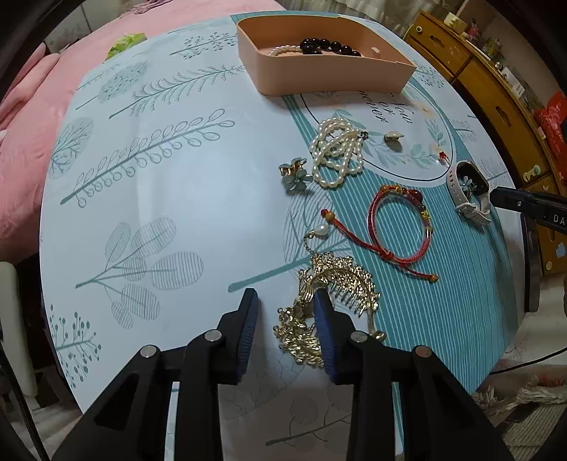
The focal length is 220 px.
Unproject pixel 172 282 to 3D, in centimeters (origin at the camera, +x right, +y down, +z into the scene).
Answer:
(-7.2, 2.7, 12.8)

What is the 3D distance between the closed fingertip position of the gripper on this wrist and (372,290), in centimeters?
6.2

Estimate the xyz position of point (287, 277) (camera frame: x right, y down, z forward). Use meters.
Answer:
(0.004, 0.023, 0.135)

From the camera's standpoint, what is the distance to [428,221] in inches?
5.93

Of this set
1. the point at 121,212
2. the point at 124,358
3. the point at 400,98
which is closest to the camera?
the point at 124,358

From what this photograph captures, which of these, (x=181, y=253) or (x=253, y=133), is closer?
(x=181, y=253)

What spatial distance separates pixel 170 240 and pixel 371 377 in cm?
13.7

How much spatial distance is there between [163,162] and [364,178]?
0.523ft

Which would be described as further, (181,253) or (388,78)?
(388,78)

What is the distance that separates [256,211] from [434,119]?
0.833ft

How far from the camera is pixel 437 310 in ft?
0.46

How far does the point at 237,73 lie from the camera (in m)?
0.18

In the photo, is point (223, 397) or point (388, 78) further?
point (388, 78)

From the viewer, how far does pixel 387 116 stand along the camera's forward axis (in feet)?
0.59

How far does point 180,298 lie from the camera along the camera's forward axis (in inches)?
4.96

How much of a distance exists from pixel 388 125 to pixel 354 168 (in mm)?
79

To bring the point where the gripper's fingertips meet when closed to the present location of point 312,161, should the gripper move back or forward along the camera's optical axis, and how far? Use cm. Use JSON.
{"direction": "forward", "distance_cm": 2.6}

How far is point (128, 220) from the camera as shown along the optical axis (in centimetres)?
13.4

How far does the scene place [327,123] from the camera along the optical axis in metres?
0.16

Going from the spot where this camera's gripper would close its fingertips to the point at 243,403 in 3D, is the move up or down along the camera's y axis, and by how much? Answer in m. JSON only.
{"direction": "down", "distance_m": 0.072}

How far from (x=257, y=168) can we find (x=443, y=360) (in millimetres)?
223

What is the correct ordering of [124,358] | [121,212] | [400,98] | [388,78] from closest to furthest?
1. [124,358]
2. [121,212]
3. [388,78]
4. [400,98]

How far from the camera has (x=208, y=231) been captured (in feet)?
0.45

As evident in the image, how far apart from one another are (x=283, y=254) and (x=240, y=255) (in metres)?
0.03

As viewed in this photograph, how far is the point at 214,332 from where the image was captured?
0.08 m

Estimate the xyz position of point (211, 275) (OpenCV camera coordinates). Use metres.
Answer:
(-0.045, 0.022, 0.131)

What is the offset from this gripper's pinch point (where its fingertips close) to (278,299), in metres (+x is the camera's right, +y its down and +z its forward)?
(-0.002, 0.002, 0.001)
